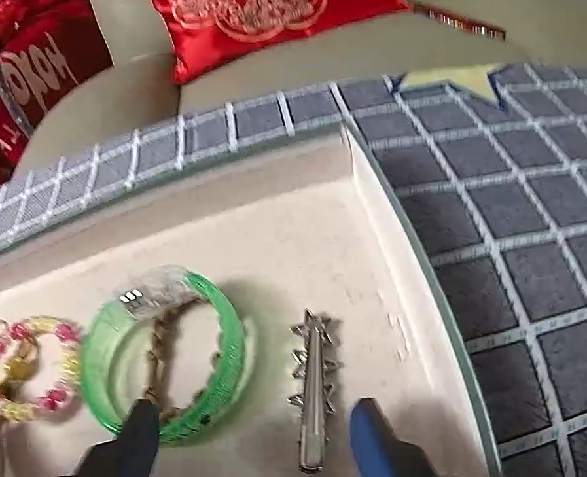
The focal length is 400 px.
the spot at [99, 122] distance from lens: 48.6 centimetres
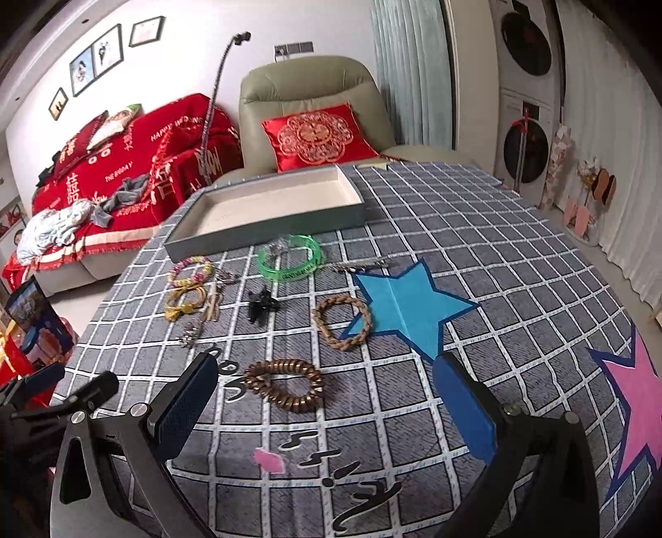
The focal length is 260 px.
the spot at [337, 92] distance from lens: 104.1 centimetres
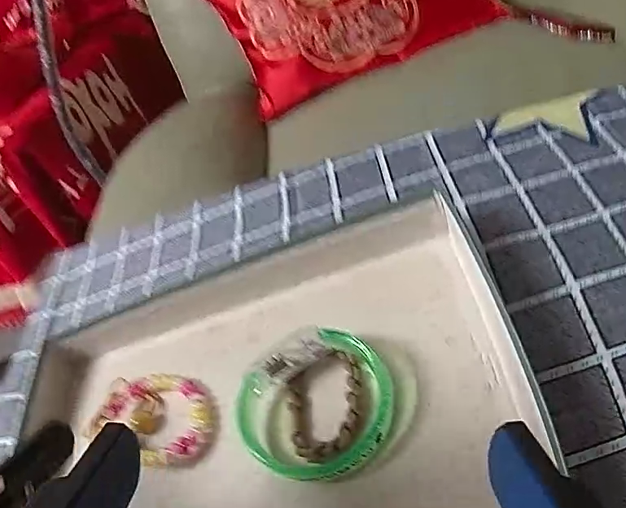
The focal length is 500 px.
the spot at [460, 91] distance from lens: 55.7 centimetres
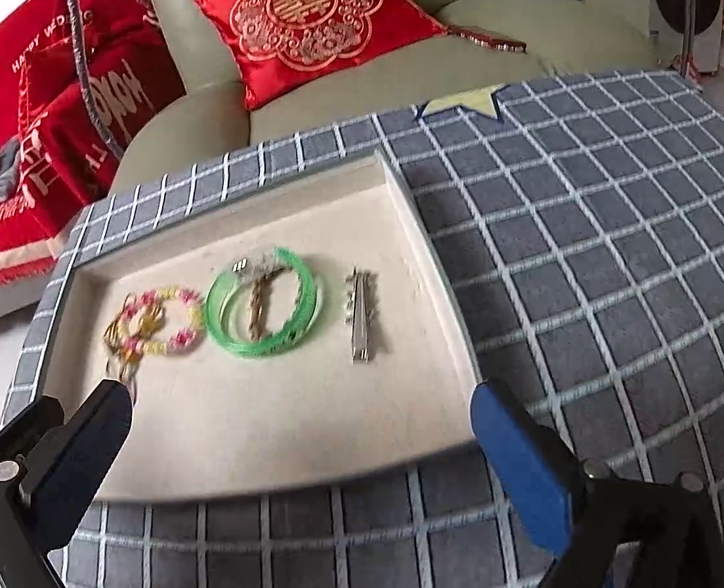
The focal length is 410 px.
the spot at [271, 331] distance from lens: 24.8 centimetres
